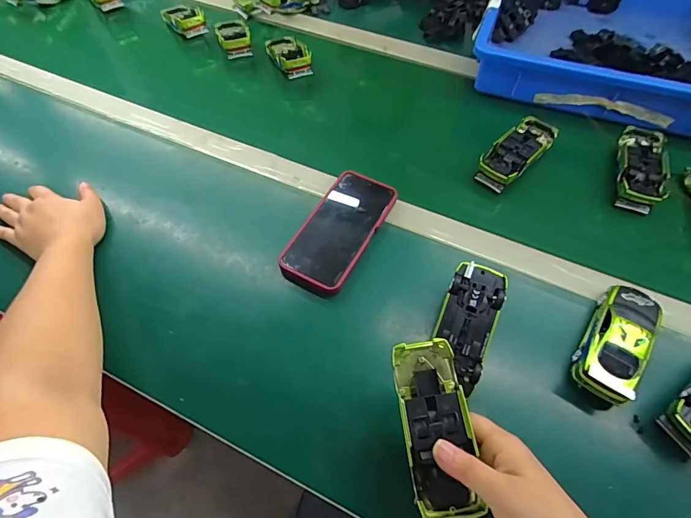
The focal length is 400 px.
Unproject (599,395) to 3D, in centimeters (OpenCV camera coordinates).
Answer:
(23.8, 12.9, 37.6)

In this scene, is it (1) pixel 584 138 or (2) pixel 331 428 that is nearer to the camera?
(2) pixel 331 428

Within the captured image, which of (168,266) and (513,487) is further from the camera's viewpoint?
(168,266)

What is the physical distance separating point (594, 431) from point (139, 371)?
446 millimetres

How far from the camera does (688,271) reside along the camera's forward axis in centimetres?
52.6

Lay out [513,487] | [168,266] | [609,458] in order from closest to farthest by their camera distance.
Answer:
[513,487] < [609,458] < [168,266]

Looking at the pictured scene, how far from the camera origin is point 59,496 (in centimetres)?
21.3

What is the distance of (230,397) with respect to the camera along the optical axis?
401 mm

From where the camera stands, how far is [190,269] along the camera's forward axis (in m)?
0.467

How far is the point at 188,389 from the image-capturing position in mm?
401

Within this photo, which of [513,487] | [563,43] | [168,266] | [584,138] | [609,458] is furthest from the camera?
[563,43]

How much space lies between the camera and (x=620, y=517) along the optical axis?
1.110 ft

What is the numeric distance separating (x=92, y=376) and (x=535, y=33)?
811mm

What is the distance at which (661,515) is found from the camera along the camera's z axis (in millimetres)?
335

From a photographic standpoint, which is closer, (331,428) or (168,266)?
(331,428)

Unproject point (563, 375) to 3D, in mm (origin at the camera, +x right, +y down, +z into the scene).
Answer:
(218, 117, 401)

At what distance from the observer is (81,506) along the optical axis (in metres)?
0.220

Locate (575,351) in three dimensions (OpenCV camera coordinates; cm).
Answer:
(23.4, 9.4, 40.7)

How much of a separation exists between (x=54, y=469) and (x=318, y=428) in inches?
8.37

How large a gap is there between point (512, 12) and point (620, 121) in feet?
0.915

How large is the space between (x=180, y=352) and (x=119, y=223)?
199mm

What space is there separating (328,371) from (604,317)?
0.281 m

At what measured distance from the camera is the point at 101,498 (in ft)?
0.782
